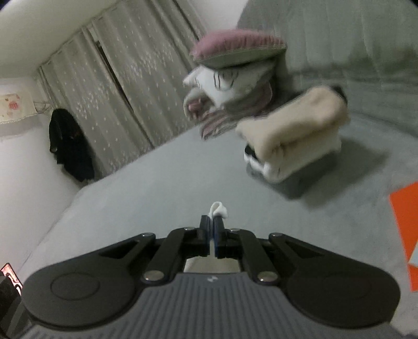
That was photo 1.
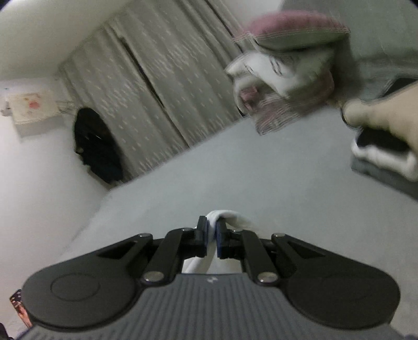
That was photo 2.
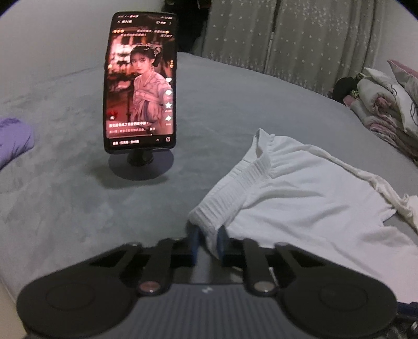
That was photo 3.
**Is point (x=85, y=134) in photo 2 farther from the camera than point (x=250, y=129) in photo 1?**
Yes.

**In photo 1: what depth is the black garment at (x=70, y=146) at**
7.0 feet.

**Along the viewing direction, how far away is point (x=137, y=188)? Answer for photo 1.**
2.9 feet.

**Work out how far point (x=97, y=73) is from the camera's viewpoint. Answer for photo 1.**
6.8 feet.

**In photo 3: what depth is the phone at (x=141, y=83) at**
0.5 feet.

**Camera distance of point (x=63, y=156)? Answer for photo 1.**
6.9 feet.

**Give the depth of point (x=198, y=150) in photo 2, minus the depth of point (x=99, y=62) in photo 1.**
-2.3 feet.

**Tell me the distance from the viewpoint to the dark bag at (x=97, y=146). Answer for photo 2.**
7.2 feet.

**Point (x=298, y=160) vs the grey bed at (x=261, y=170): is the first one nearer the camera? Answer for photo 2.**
Yes.

